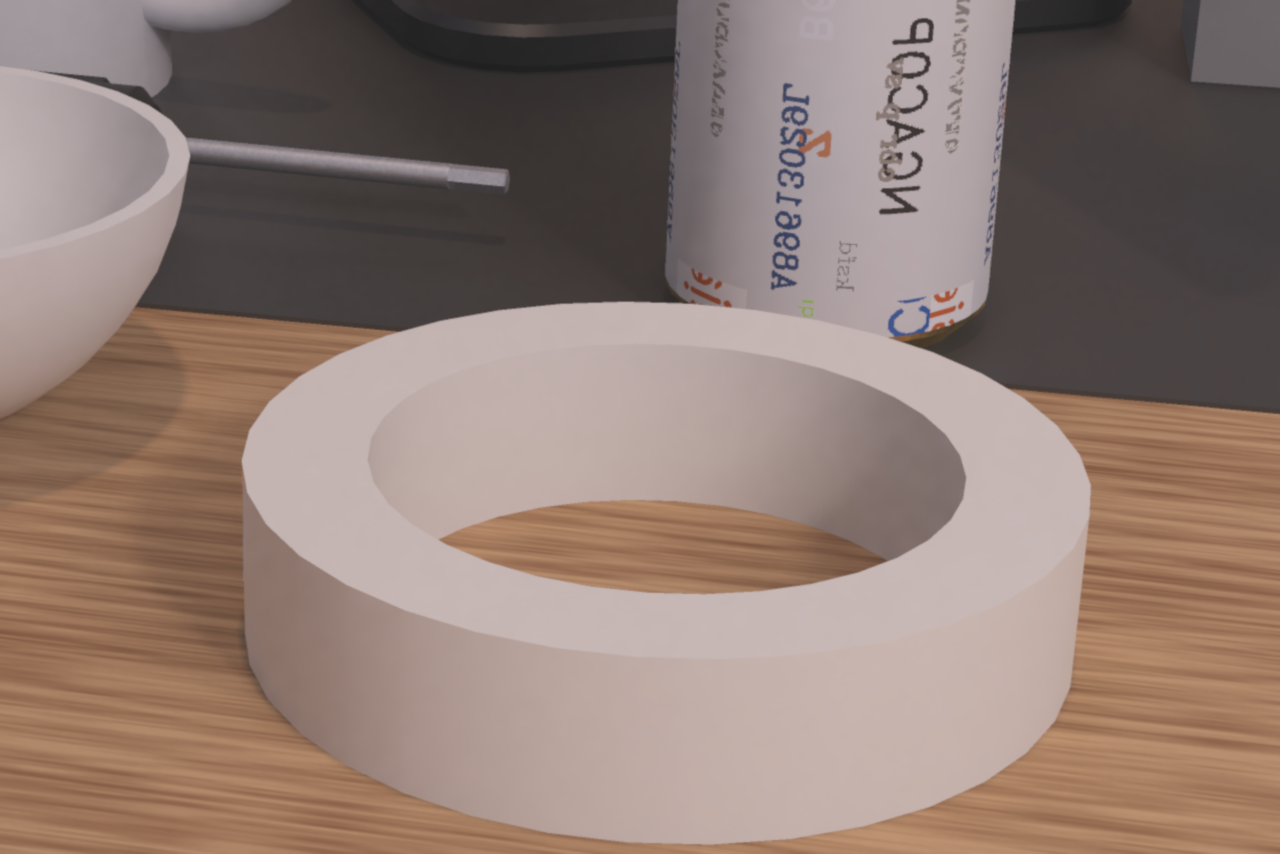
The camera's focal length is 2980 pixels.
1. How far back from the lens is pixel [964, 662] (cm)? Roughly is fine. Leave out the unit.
34
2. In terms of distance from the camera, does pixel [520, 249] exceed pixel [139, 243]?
Yes
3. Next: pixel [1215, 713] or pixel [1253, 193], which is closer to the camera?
pixel [1215, 713]
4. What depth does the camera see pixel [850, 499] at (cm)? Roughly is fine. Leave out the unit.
41
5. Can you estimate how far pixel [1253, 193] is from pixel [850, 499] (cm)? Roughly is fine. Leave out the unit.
17
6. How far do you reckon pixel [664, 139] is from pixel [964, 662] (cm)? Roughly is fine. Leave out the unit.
24
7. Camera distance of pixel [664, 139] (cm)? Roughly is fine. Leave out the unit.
57
